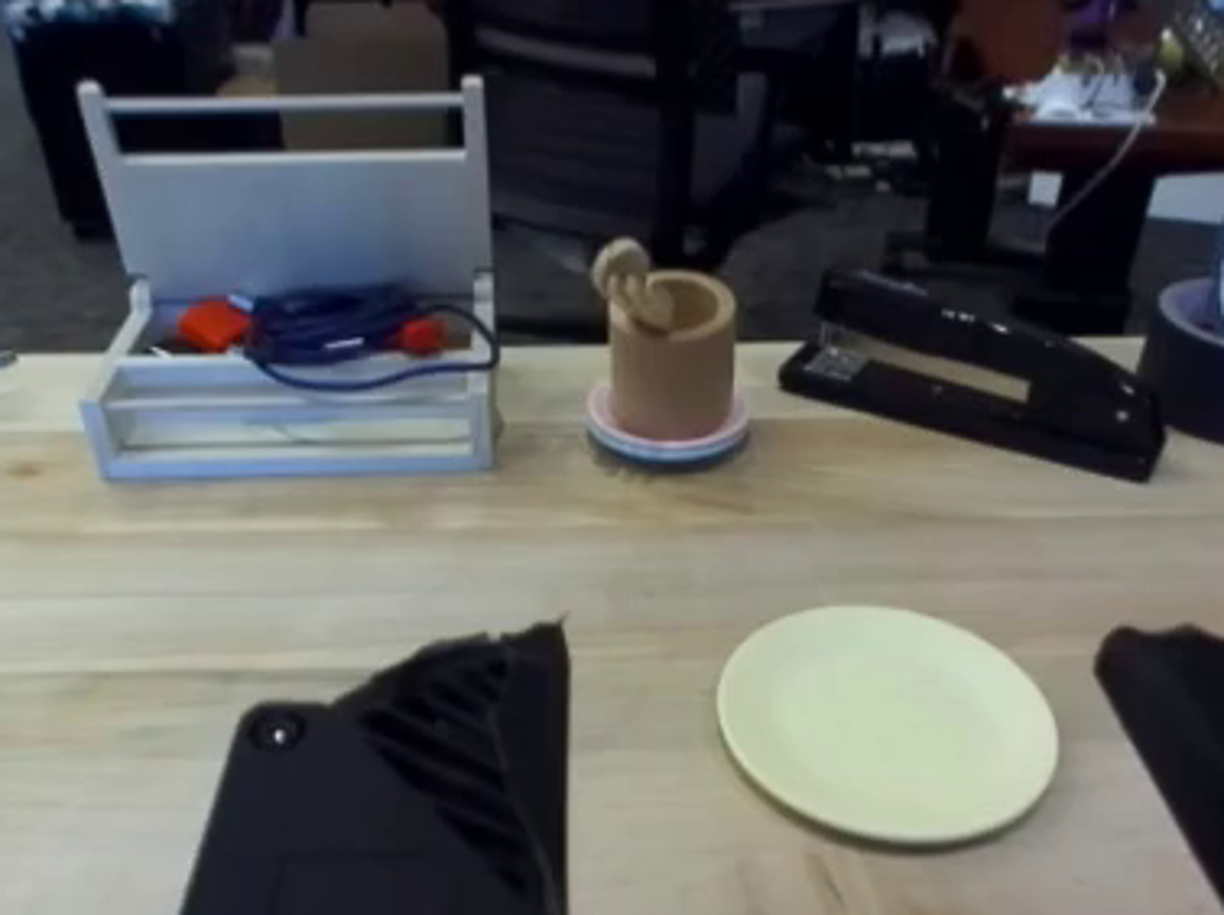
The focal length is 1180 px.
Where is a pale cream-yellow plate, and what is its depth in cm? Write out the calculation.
Position in the image: (887, 718)
Opposite edges: (720, 685), (1057, 769)
Size in pixels = sqrt((1057 - 720)^2 + (769 - 685)^2) = 347 px
Real size: about 11.6 cm
Depth = focal length * real size / size in pixels = 1180 * 11.6 / 347 = 39.4 cm
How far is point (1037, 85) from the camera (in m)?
1.357
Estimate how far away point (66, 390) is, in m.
0.627
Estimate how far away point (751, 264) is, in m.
2.697
